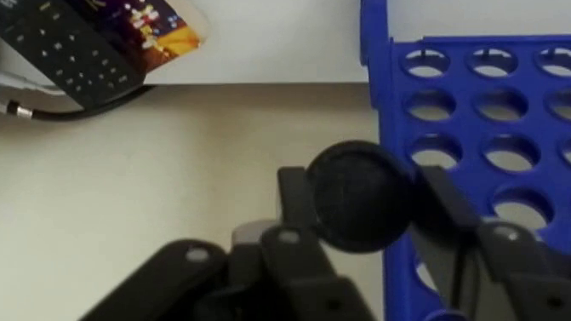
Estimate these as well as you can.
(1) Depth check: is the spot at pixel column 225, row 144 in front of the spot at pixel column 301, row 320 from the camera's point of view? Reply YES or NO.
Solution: NO
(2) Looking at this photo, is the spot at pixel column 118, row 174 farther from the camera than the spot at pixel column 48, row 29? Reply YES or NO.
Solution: YES
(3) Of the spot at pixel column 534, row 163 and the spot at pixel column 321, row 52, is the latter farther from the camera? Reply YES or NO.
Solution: YES
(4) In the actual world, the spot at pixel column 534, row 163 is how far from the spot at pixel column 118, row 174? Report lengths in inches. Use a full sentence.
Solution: The Euclidean distance from the spot at pixel column 534, row 163 to the spot at pixel column 118, row 174 measures 11.3 inches.
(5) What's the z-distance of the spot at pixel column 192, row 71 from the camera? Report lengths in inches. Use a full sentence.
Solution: Relative to the camera, the spot at pixel column 192, row 71 sits at a depth of 17.5 inches.
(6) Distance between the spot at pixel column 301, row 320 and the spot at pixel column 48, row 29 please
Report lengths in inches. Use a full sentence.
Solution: In the real scene, the spot at pixel column 301, row 320 and the spot at pixel column 48, row 29 are separated by 12.2 inches, point to point.
